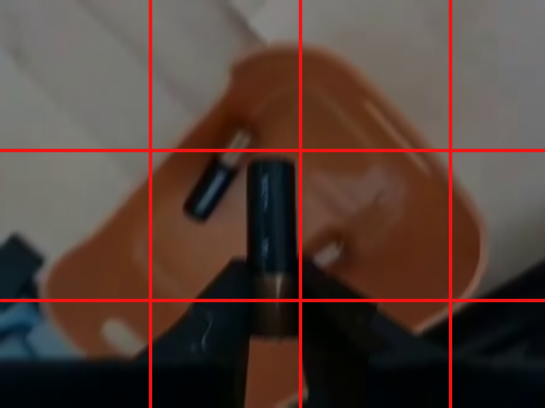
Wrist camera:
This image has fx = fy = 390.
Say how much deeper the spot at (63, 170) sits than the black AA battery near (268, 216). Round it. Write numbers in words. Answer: ten centimetres
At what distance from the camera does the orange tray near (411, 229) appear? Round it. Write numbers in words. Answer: seventeen centimetres
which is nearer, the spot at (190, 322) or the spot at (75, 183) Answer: the spot at (190, 322)
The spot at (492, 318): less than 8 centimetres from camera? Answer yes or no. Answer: no
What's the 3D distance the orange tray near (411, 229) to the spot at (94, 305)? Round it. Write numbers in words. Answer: fifteen centimetres
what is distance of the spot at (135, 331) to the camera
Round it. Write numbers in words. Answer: eighteen centimetres
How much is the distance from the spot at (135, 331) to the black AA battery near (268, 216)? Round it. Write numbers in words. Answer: twelve centimetres
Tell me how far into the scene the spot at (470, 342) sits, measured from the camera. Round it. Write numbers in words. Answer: eighteen centimetres
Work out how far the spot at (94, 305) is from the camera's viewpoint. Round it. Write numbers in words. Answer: seventeen centimetres
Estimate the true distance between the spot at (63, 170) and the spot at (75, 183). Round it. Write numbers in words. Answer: one centimetre
